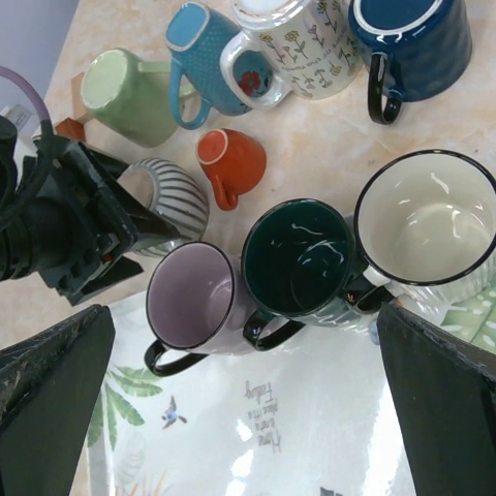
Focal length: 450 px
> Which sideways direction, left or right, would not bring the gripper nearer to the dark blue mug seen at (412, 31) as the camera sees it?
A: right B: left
B
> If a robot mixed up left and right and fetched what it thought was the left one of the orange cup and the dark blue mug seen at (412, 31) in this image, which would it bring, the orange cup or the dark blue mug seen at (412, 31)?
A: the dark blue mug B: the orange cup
A
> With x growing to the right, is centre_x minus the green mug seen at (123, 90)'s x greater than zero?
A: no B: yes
B
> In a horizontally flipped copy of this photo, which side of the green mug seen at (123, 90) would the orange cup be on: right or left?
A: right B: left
B
